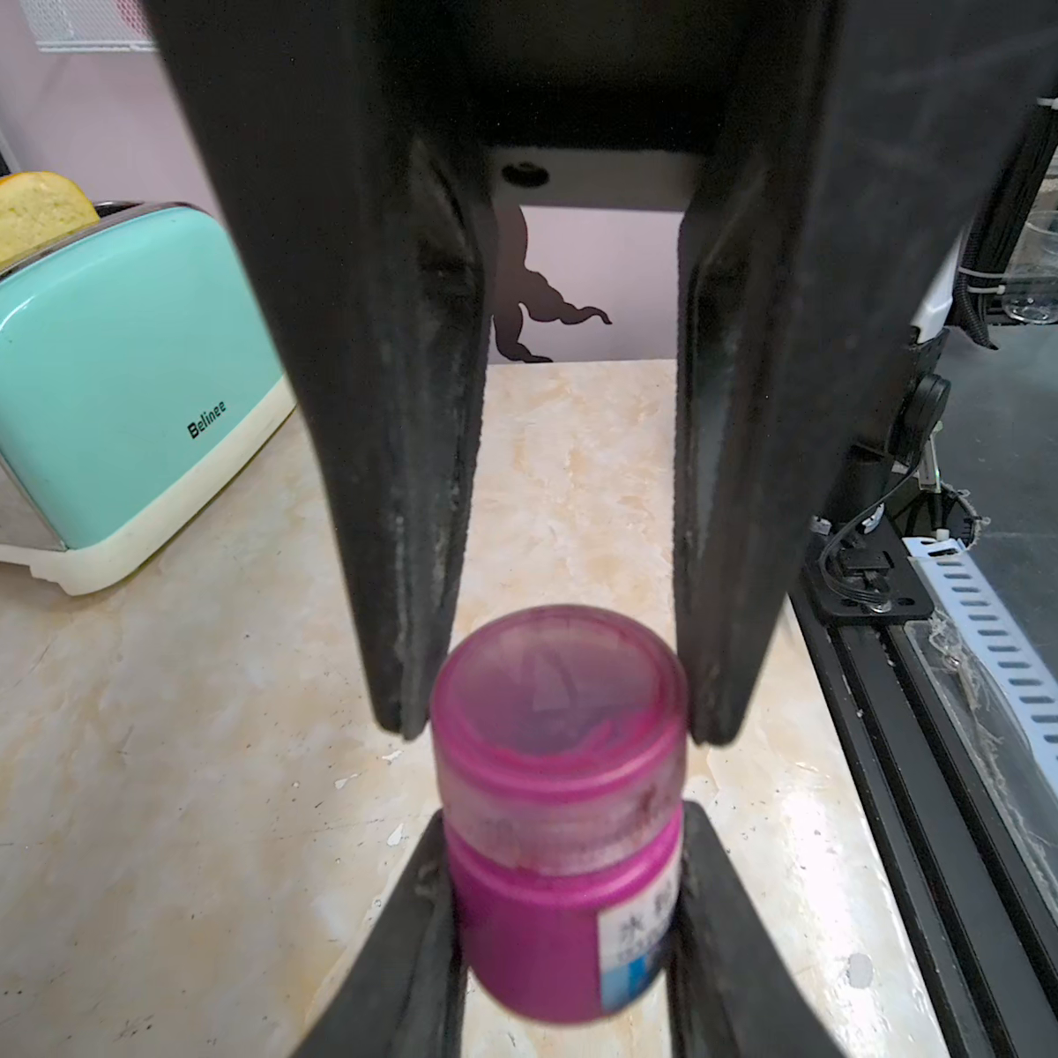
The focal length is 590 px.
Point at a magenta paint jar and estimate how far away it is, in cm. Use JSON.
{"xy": [559, 692], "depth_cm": 7.5}
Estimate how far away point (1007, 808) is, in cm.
29.1
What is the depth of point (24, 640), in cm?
39.5
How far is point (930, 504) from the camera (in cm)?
43.4
